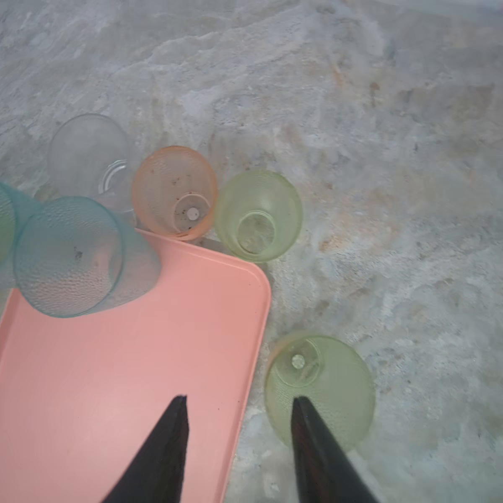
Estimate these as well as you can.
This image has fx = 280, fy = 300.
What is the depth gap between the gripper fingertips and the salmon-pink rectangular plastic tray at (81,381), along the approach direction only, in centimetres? I'd say 14.8 centimetres.
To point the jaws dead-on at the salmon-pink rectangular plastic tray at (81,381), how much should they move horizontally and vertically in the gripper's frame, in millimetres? It's 164 millimetres left and 161 millimetres down in the gripper's frame.
